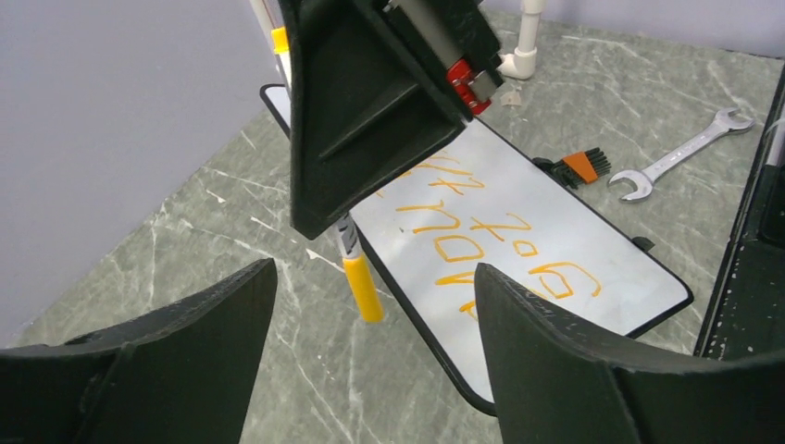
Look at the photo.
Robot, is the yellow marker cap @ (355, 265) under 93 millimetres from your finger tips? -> yes
